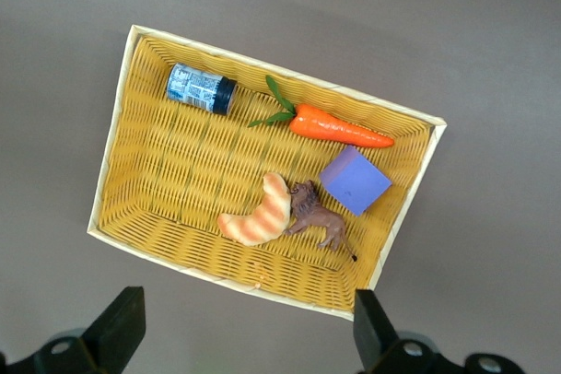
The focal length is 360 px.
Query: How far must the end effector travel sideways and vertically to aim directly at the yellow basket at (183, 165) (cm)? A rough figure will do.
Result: left: 12 cm, up: 2 cm
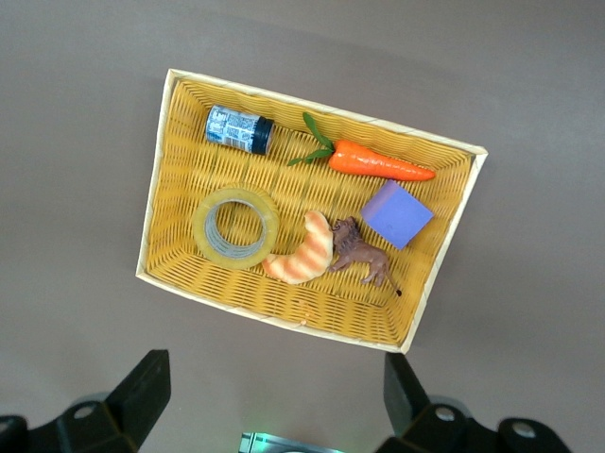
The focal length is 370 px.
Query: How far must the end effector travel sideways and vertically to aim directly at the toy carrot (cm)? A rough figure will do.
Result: right: 7 cm, up: 11 cm
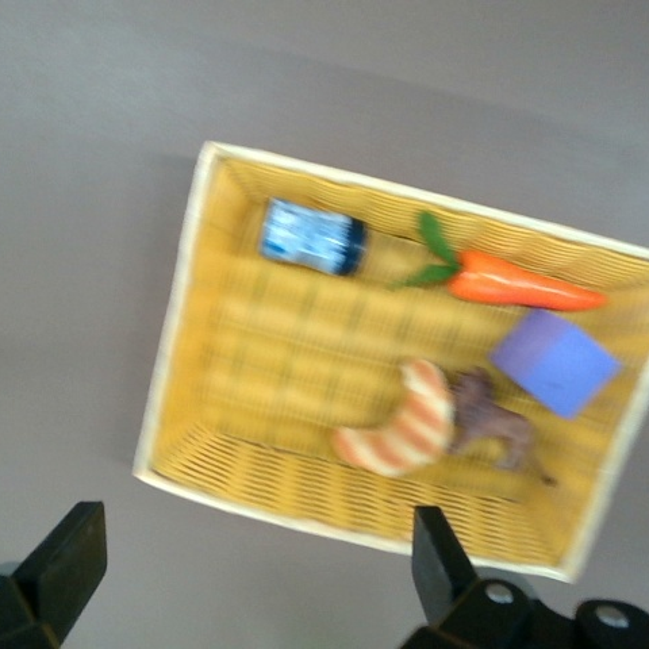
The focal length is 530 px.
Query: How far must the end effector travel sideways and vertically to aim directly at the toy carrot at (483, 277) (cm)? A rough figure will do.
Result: right: 16 cm, up: 7 cm
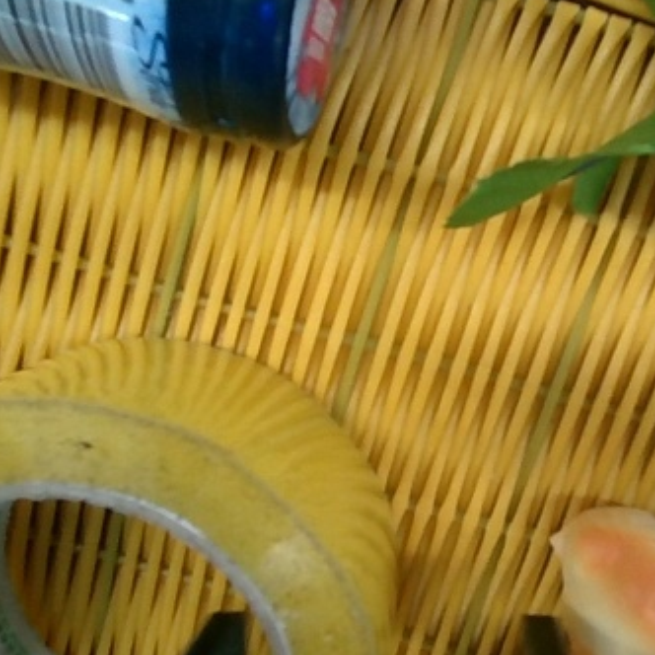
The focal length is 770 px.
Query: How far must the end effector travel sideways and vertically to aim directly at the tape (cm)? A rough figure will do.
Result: left: 3 cm, up: 5 cm
